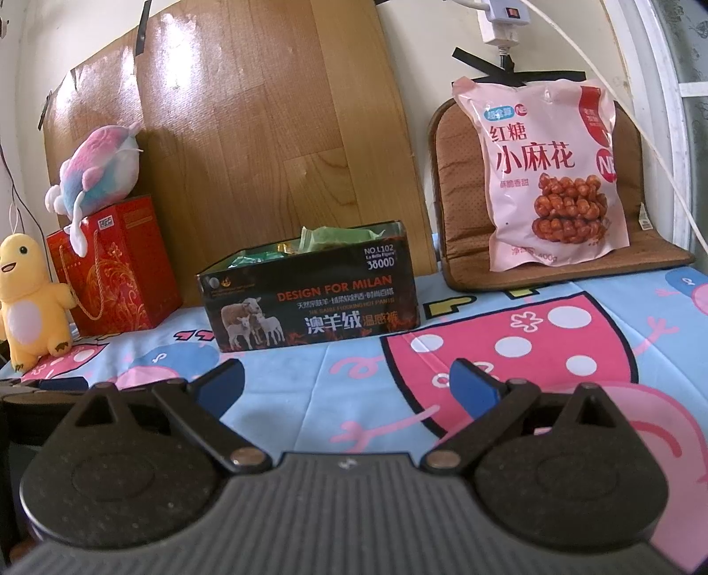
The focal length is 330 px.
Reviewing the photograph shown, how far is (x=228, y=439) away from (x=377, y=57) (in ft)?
1.447

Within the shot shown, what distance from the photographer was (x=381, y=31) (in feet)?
1.117

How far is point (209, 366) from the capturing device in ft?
0.935

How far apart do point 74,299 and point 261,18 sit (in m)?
0.524

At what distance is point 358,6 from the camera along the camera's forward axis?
0.330m

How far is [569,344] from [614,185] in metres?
0.245

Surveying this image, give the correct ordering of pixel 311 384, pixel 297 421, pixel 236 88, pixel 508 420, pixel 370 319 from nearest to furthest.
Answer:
pixel 508 420, pixel 297 421, pixel 311 384, pixel 370 319, pixel 236 88

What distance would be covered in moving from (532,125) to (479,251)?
7.31 inches

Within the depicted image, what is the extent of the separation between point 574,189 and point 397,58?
28.1 cm

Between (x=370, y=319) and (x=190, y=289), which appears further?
(x=190, y=289)

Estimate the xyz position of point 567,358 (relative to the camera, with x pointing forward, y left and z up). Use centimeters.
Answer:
(18.2, -15.1, -5.0)

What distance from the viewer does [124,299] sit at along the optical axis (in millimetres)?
416

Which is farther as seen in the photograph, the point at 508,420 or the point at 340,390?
the point at 340,390

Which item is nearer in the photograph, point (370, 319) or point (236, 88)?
point (370, 319)

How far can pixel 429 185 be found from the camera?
0.426m

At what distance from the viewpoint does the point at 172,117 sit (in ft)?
1.381

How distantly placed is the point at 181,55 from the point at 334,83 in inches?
10.42

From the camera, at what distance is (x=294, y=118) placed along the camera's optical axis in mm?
398

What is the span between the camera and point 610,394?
13.8cm

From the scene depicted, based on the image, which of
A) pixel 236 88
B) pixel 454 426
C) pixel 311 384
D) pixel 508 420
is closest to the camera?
pixel 508 420

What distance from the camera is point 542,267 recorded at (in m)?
0.326

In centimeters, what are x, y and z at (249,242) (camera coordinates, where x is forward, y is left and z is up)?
(48.2, 14.3, 6.3)

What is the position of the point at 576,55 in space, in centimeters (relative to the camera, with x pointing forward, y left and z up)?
(31.4, -35.3, 34.9)
